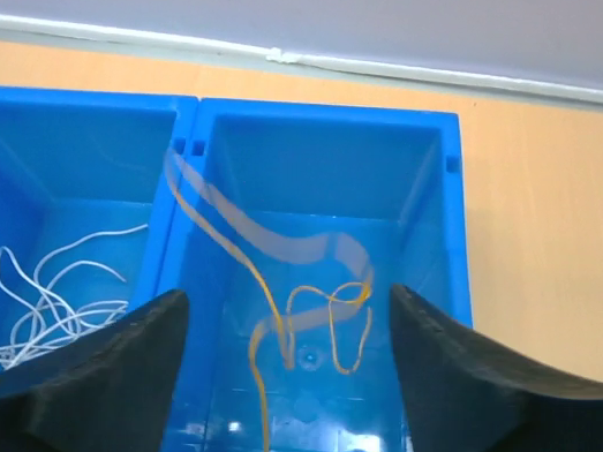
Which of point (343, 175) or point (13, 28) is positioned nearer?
point (343, 175)

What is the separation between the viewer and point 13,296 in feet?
1.015

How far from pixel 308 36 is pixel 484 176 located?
20.9 cm

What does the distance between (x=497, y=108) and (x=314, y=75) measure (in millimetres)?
173

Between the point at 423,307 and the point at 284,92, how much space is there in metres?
0.339

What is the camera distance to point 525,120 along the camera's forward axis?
1.339ft

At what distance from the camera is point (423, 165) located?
28.6 cm

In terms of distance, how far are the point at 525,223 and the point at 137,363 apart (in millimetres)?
335

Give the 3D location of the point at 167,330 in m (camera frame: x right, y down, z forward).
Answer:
(-0.037, 0.029, 0.124)

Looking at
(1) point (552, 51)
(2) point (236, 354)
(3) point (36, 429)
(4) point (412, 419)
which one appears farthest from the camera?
(1) point (552, 51)

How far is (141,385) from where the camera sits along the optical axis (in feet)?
0.340

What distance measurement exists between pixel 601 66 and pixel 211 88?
35.7 centimetres

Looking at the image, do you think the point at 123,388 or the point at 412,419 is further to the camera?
the point at 412,419

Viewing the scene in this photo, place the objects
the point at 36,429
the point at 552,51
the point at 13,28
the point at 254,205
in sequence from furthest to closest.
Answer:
the point at 13,28 → the point at 552,51 → the point at 254,205 → the point at 36,429

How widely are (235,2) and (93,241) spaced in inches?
9.66

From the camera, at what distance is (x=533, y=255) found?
0.344 m

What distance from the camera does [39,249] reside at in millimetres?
335

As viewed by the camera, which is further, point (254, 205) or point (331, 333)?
point (254, 205)

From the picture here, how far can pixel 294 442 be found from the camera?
0.918ft

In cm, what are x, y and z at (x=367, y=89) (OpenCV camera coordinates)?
(6.2, -12.8, 43.2)

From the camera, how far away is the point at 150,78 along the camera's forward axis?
429mm

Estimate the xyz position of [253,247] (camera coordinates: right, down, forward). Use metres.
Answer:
(-0.036, 0.016, 0.341)

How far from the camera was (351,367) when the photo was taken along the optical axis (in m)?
0.302
